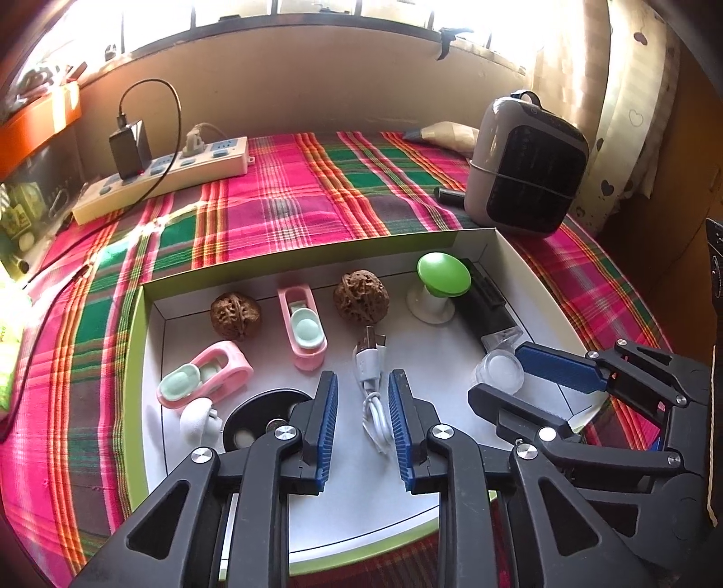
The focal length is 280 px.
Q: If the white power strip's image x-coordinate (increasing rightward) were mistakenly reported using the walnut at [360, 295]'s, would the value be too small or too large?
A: too large
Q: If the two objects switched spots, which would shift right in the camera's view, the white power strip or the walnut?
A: the white power strip
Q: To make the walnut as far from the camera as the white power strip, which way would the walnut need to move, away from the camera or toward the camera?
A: away from the camera
